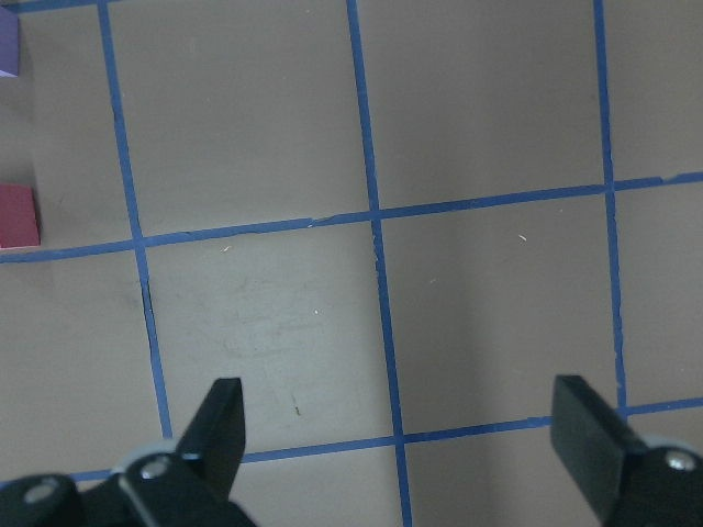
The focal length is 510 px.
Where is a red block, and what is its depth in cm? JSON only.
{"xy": [18, 219], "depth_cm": 48.3}
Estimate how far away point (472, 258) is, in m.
0.53
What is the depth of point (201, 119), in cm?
50.6
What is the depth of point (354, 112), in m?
0.51
